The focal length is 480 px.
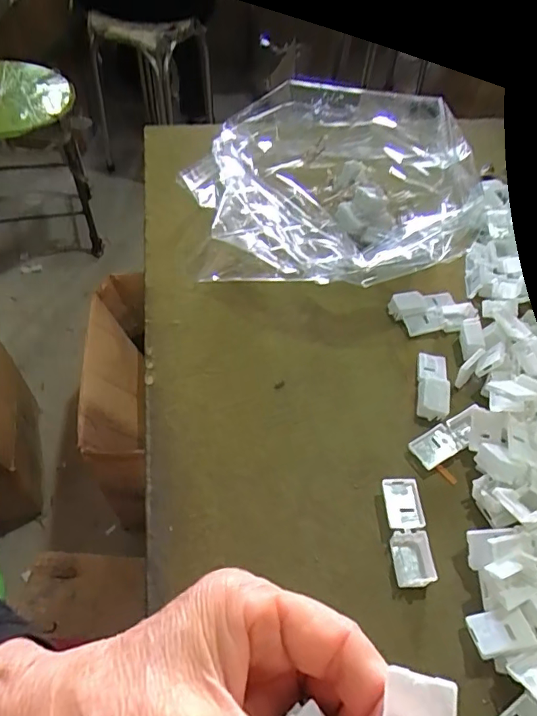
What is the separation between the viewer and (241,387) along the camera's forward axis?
1.080 feet

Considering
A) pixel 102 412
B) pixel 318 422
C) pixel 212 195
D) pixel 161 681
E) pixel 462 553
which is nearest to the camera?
pixel 161 681

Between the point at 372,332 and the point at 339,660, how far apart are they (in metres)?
0.25

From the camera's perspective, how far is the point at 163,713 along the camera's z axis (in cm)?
13.1

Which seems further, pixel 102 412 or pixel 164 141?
pixel 102 412

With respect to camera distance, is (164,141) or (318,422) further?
(164,141)

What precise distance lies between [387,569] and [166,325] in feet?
0.73

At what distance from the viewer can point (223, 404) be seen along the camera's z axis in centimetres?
32.0

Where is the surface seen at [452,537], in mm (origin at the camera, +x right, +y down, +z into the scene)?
(102, 100, 269)

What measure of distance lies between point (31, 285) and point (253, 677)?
4.786ft

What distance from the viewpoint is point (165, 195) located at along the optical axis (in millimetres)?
460

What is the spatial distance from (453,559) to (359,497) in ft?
0.19

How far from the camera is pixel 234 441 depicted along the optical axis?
303 mm

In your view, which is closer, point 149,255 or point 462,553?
point 462,553

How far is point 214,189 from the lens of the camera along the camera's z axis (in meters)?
0.42

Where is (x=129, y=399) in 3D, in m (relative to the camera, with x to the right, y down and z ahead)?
(-0.263, 0.078, 0.917)

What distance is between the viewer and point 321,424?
12.38 inches

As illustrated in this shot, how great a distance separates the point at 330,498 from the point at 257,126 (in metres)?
0.35

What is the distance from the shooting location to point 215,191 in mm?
417

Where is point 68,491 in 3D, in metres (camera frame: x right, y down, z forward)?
(-0.434, 0.291, 1.052)

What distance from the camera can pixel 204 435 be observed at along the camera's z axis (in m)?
0.30

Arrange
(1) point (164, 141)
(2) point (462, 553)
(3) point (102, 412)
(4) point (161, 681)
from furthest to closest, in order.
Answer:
(3) point (102, 412)
(1) point (164, 141)
(2) point (462, 553)
(4) point (161, 681)

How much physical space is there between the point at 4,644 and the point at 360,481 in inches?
7.56
